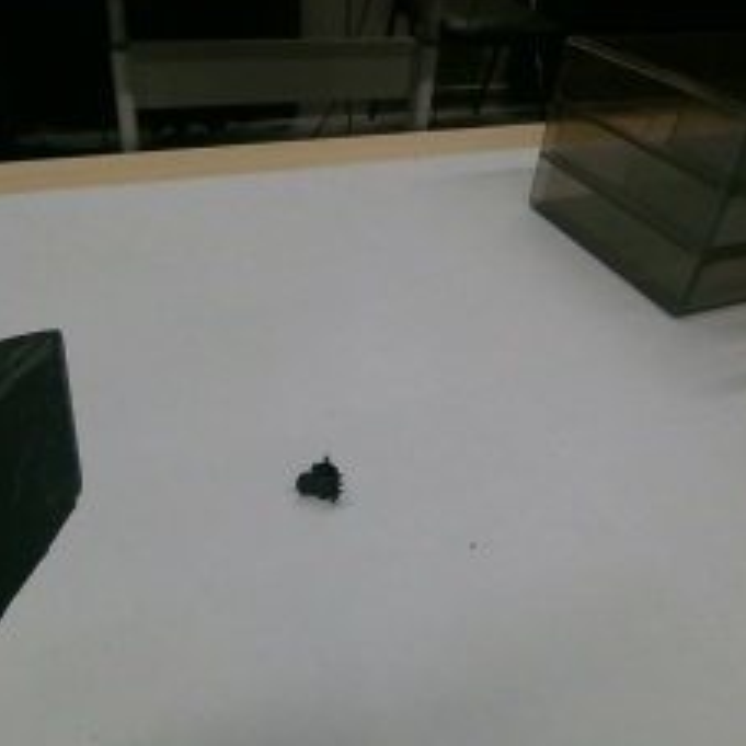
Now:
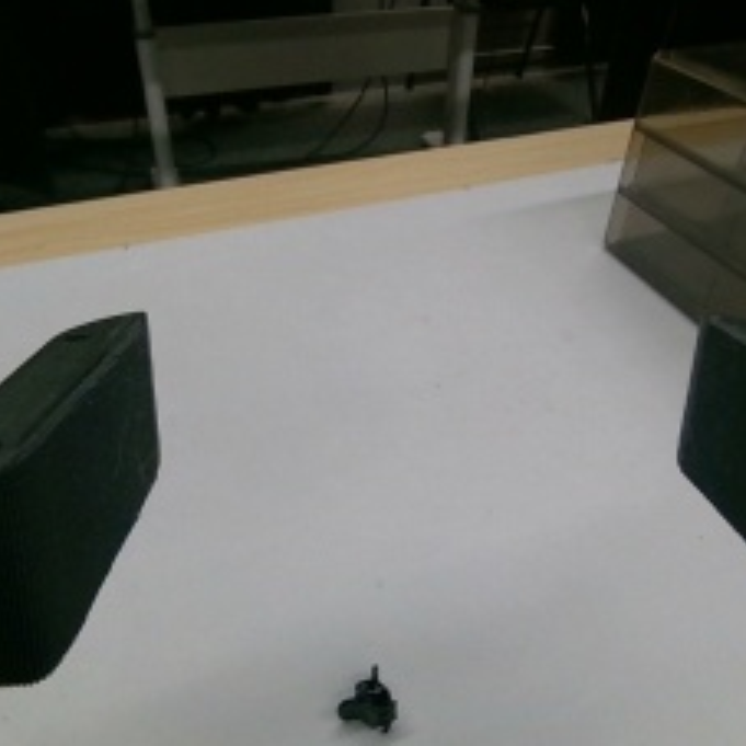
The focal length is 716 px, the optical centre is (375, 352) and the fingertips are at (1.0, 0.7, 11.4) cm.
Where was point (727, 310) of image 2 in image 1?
[627, 249]
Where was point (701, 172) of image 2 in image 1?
[601, 131]
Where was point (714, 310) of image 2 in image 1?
[617, 251]
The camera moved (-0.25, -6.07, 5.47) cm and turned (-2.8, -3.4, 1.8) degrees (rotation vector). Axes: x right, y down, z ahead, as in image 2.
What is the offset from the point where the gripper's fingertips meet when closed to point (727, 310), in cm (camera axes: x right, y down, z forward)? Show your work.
Match in image 1: (627, 249)
Lens distortion: small
With the camera's turn undone = (627, 249) rotated by (2.8, 3.4, -1.8) degrees = (674, 201)
Disparity in y = 201 − 310 = -109 px
Pixels from centre = 201 − 352 = -151 px
Depth = (focal length × move down − pixels from centre × move ahead) ÷ disparity = (716 × (-6.07) − (-151) × 5.47) ÷ (-109) = (-4346.12 − (-825.97)) ÷ (-109) = -3520.15 ÷ (-109) = 32.3 cm
Right of the camera = (x − centre x) × depth ÷ focal length = (727 − 375) × 32.3 ÷ 716 = 15.9 cm
Down from the camera = (y − centre y) × depth ÷ focal length = (310 − 352) × 32.3 ÷ 716 = -1.9 cm
From the fingertips = (right, down, depth) − fingertips = (15.9, -1.9, 32.3) − (1.0, 0.7, 11.4) = (14.9, -2.6, 20.9) cm
Between the fingers? no
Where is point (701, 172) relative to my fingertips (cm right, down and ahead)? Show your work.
Match in image 1: (601, 131)
Lens distortion: small
With the camera's turn undone = (601, 131) rotated by (2.8, 3.4, -1.8) degrees = (645, 79)
Disparity in y = 79 − 172 = -93 px
Pixels from centre = 79 − 352 = -273 px
Depth = (focal length × move down − pixels from centre × move ahead) ÷ disparity = (716 × (-6.07) − (-273) × 5.47) ÷ (-93) = (-4346.12 − (-1493.31)) ÷ (-93) = -2852.81 ÷ (-93) = 30.7 cm
Right of the camera = (x − centre x) × depth ÷ focal length = (701 − 375) × 30.7 ÷ 716 = 14.0 cm
Down from the camera = (y − centre y) × depth ÷ focal length = (172 − 352) × 30.7 ÷ 716 = -7.7 cm
From the fingertips = (right, down, depth) − fingertips = (14.0, -7.7, 30.7) − (1.0, 0.7, 11.4) = (13.0, -8.4, 19.3) cm
Between the fingers? no
